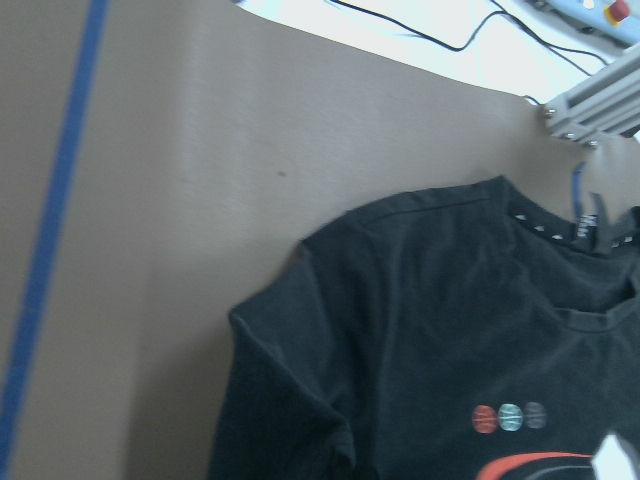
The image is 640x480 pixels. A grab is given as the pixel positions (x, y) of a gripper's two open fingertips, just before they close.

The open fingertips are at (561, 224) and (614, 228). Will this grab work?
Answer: Yes

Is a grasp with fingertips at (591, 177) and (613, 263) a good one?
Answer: No

